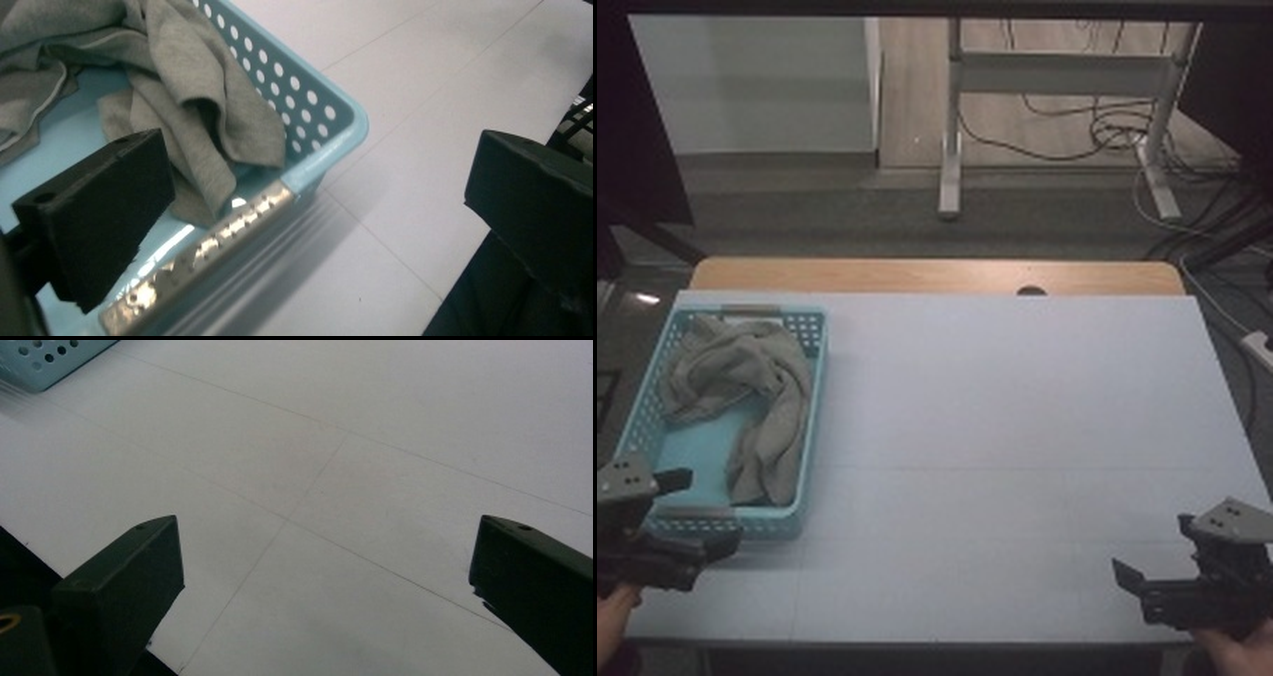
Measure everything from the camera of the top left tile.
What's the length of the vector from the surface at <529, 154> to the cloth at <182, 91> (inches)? 6.3 inches
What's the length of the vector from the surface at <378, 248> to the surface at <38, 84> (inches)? 10.3 inches
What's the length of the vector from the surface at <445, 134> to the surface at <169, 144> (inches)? 9.1 inches
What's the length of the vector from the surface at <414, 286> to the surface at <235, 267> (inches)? 4.6 inches
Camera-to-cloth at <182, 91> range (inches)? 6.7 inches
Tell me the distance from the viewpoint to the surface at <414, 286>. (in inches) 7.8 inches
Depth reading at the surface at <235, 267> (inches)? 7.4 inches
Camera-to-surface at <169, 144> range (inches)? 7.4 inches
